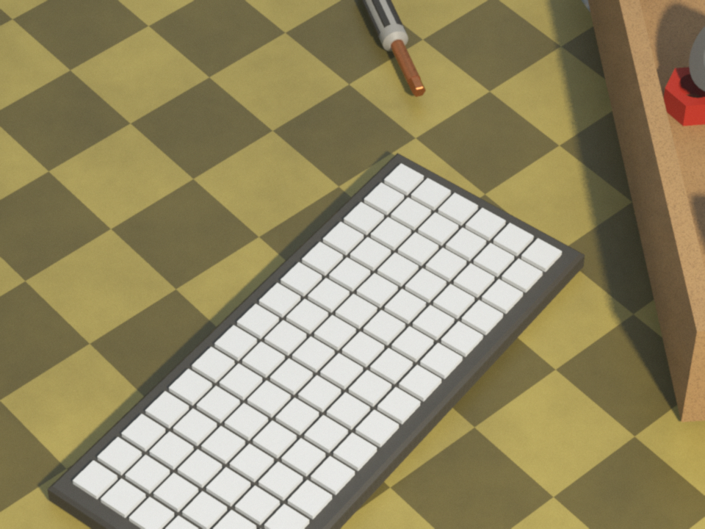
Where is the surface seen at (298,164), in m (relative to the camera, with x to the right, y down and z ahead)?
(-0.032, -0.058, 1.380)

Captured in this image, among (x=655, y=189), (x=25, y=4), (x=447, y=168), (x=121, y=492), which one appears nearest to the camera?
(x=121, y=492)

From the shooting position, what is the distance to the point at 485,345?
1.272m

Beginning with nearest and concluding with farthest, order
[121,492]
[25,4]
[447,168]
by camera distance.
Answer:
[121,492] < [447,168] < [25,4]

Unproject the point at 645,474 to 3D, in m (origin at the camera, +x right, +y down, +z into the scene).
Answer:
(0.153, 0.109, 1.233)

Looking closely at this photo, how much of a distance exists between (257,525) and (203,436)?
2.44 inches

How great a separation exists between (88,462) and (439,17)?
1.314 ft

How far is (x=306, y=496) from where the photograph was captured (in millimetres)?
1202

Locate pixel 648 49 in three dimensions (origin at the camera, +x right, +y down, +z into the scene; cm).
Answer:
(16.7, -12.1, 133.2)

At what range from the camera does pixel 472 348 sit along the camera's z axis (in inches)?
49.98

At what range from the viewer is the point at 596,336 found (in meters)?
1.294

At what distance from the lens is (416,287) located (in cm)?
129.5

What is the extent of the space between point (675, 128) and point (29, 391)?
1.351 feet

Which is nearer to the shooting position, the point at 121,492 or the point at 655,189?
the point at 121,492

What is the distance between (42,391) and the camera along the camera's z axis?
126.8 cm

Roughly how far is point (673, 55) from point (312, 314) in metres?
0.305

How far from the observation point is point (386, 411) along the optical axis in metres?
1.238

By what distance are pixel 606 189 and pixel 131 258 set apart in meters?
0.276

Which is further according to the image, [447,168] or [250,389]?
[447,168]

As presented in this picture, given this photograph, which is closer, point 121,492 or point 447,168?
point 121,492

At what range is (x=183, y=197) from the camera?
1.362m

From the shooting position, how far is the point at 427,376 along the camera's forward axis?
4.113 ft

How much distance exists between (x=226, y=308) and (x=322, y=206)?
0.305ft
